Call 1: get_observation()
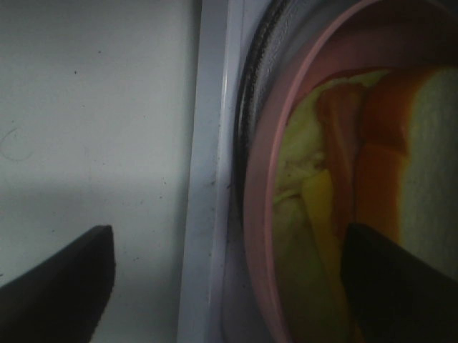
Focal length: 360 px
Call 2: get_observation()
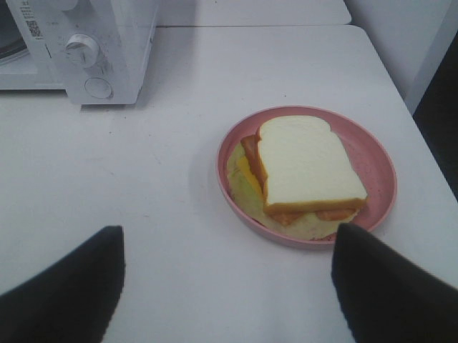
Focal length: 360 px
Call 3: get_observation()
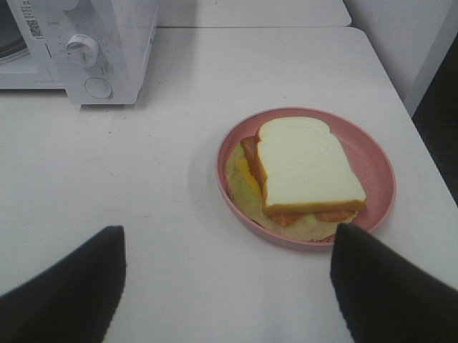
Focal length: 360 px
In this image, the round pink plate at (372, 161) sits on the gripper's right.
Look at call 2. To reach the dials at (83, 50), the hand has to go left.
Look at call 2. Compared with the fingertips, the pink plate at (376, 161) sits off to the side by 190 mm to the right.
